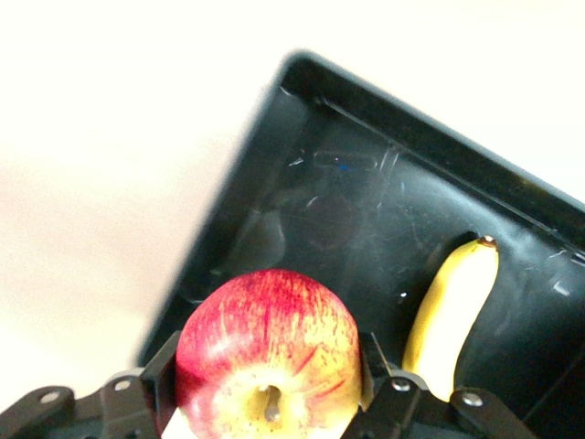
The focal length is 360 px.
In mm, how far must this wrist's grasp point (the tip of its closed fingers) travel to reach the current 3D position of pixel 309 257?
158

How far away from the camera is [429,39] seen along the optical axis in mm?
271

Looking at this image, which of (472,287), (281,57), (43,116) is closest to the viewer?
(472,287)

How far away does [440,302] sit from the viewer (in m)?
0.27

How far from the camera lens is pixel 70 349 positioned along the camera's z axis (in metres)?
0.38

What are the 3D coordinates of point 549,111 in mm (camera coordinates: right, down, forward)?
(194, -85, 267)

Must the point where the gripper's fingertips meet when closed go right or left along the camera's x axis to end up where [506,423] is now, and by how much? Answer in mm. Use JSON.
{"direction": "right", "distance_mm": 66}

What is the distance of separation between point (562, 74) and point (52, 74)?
1.407 ft

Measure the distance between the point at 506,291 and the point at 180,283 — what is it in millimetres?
262

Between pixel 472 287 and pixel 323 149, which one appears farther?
pixel 323 149

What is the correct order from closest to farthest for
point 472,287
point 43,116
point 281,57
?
1. point 472,287
2. point 281,57
3. point 43,116

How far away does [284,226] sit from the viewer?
31.6cm

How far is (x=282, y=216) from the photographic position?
0.32 metres

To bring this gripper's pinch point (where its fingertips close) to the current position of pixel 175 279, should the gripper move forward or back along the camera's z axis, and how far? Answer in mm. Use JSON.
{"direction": "forward", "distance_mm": 69}

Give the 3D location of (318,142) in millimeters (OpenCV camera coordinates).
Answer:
(19, -68, 298)

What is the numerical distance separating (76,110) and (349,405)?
0.35 metres

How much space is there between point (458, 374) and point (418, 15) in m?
0.30

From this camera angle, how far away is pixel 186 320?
295 millimetres

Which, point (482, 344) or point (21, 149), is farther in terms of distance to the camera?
point (21, 149)

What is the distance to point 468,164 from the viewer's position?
0.753 feet

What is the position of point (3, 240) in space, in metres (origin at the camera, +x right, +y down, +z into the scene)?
(-0.305, 0.017, 0.367)

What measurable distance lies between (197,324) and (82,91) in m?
0.30

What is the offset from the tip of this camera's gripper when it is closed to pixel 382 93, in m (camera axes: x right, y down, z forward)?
(0.057, -0.132, 0.025)

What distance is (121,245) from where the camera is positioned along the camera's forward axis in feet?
1.14

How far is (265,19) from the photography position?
11.31 inches

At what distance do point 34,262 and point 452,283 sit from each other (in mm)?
404
